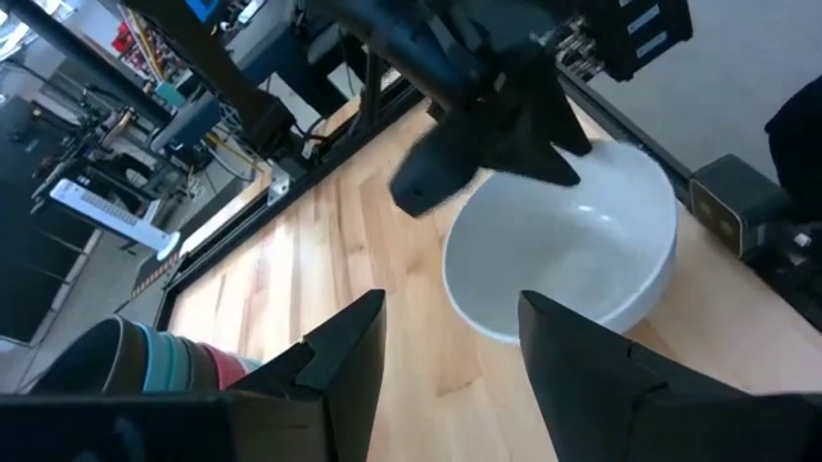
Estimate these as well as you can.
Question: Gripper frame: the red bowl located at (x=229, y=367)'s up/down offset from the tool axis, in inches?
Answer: down 5.5 in

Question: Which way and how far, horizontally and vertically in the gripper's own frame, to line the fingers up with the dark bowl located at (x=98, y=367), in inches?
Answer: left 8.8 in, then down 4.8 in

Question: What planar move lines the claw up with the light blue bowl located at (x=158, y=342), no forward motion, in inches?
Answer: left 7.0 in, then down 4.1 in

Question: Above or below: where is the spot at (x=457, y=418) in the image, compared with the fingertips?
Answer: below

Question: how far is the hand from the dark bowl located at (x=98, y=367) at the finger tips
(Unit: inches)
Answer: 11.3 in

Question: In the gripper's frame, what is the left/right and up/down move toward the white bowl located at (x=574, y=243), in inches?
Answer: right 4.1 in, then down 2.0 in

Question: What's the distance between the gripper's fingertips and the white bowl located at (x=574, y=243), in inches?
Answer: 8.5 in

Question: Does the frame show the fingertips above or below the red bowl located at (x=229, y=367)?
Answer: above

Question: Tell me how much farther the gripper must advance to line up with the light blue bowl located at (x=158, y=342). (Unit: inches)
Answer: 5.3 in

